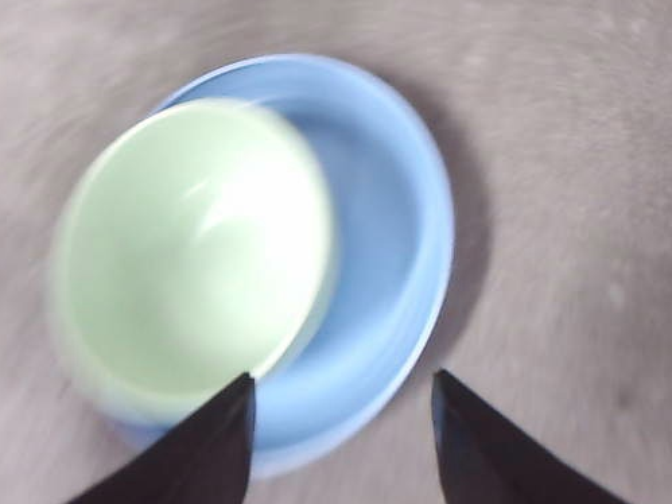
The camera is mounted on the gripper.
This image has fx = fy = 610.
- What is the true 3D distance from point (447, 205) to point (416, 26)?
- It comes to 11.1 centimetres.
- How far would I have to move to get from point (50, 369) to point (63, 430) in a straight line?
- Roughly 3.6 centimetres in a straight line.
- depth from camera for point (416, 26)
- The depth is 30.6 centimetres.
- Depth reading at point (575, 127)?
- It's 26.1 centimetres away.
